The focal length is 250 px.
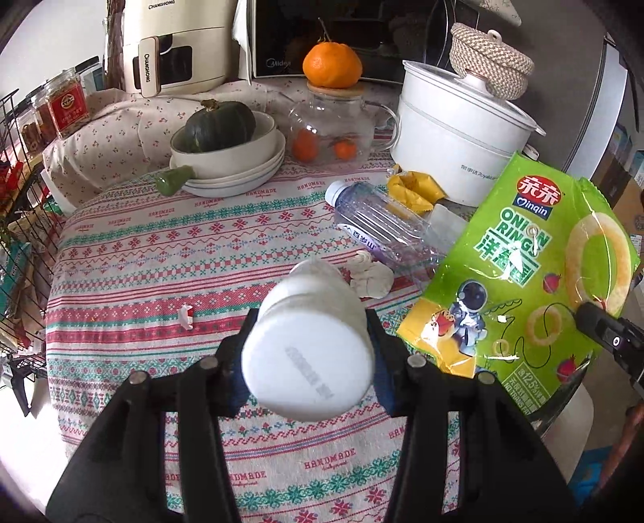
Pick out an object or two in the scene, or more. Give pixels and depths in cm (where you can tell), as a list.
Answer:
- yellow wrapper (415, 187)
- bag (523, 274)
- clear bottle (382, 229)
- patterned tablecloth (161, 262): 24.2 cm
- wire rack (20, 193)
- white plastic bottle (308, 342): 6.5 cm

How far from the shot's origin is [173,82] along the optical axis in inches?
12.98

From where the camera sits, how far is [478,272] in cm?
15.2

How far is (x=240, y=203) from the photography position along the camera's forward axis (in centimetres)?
30.8

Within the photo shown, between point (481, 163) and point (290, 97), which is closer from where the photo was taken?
point (481, 163)

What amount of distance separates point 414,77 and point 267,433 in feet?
1.407

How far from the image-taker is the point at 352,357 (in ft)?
0.214

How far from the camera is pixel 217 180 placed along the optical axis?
0.273 m

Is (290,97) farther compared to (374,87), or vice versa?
(374,87)

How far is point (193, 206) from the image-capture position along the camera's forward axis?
0.299 m

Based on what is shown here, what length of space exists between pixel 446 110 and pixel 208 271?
1.116 feet

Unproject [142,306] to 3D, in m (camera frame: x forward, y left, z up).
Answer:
(0.205, 0.172, -0.054)

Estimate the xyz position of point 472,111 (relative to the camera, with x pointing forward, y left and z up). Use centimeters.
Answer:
(21.6, -19.4, 17.2)

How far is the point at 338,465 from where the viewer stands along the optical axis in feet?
0.451

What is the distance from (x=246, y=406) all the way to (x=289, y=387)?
13.5cm

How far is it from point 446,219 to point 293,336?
251 millimetres

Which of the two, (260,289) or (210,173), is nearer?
(260,289)

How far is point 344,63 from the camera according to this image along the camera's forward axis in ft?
0.805
